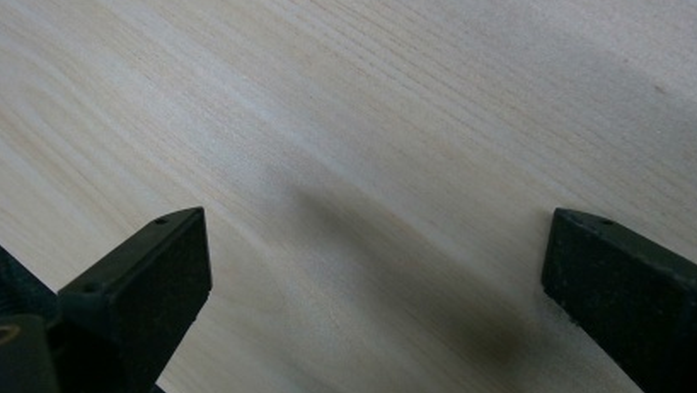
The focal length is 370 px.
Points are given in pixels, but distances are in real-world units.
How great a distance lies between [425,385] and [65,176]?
5.96 inches

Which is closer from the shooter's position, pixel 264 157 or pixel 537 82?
pixel 537 82

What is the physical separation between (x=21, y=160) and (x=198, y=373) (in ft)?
0.359

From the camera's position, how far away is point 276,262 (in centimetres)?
12.4

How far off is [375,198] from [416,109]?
28 mm

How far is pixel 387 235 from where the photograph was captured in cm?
11.3

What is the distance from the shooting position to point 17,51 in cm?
13.6

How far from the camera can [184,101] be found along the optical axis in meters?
0.123

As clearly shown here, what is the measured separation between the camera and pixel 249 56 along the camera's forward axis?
4.55 inches

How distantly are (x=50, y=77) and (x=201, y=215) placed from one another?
0.102 metres

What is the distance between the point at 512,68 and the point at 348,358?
3.97 inches

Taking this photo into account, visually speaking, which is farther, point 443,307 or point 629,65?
point 443,307

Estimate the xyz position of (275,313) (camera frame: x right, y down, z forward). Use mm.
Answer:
(-25, 41, 127)

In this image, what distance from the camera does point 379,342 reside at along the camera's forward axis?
119mm

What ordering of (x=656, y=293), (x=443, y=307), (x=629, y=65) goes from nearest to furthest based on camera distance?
1. (x=656, y=293)
2. (x=629, y=65)
3. (x=443, y=307)

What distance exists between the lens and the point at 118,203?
13.6cm

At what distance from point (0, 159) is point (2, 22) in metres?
0.052

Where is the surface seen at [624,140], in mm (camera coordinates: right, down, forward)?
(70, -14, 95)

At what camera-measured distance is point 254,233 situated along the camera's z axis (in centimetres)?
12.4

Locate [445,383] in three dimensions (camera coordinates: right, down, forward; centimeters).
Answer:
(3.0, 5.9, 11.6)

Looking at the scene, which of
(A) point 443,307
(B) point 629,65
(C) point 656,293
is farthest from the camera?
(A) point 443,307

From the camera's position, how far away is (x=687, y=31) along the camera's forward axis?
89mm
